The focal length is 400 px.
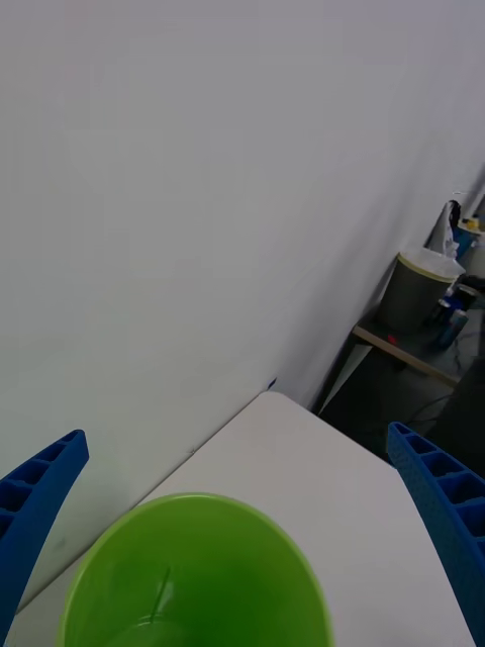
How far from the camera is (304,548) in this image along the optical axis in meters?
0.525

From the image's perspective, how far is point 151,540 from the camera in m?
0.310

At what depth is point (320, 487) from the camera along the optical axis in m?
0.613

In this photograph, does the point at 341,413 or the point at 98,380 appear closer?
the point at 98,380

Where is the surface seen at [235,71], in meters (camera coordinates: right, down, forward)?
(-0.004, -0.179, 0.277)

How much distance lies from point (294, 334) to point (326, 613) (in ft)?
1.723

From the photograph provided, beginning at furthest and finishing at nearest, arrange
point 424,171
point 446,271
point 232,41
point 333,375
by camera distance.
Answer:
point 333,375, point 446,271, point 424,171, point 232,41

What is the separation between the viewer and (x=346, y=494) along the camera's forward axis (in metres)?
0.613

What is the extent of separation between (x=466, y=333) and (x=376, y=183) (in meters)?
0.967

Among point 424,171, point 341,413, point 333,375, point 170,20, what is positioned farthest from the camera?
point 341,413

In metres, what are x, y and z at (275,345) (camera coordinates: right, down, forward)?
(0.058, 0.033, 0.678)

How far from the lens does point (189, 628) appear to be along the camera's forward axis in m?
0.399

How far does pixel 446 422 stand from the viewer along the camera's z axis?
970 millimetres

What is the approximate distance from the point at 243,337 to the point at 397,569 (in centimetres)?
37.8

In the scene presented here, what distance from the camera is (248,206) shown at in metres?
0.380

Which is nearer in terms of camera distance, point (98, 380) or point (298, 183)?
point (98, 380)

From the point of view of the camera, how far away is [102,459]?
1.294 ft

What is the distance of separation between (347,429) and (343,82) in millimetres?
1785

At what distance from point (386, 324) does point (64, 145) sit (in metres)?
1.368

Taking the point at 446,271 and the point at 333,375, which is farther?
the point at 333,375

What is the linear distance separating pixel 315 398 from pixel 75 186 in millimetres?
1339

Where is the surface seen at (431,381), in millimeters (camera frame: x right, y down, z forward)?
(1185, 348, 2456)

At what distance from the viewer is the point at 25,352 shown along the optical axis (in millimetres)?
249
